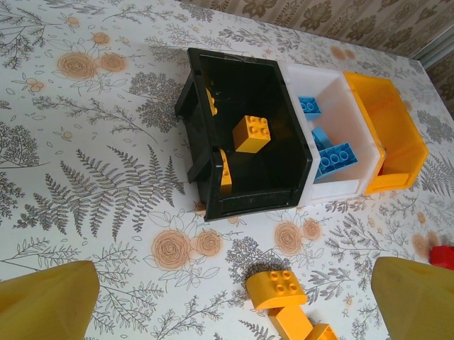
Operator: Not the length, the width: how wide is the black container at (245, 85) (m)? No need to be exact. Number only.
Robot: 0.13
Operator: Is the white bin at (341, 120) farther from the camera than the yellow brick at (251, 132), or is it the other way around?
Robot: white bin
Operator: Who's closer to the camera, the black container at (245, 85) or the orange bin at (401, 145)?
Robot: black container
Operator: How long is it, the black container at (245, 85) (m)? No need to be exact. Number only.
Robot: 0.18
